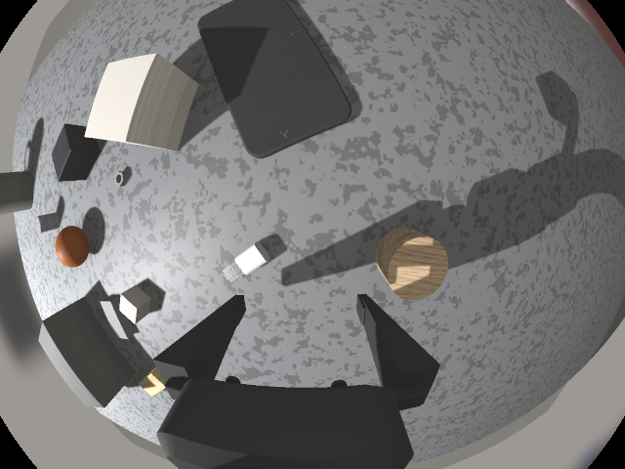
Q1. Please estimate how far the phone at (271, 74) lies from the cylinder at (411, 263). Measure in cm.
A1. 15.5 cm

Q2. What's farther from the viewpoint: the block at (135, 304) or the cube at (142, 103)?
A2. The block

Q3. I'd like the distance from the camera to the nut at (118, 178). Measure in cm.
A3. 15.0 cm

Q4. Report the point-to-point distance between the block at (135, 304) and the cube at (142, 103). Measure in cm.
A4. 16.9 cm

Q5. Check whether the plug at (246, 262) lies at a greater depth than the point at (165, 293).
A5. Nope

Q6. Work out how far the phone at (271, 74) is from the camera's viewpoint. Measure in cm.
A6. 12.7 cm

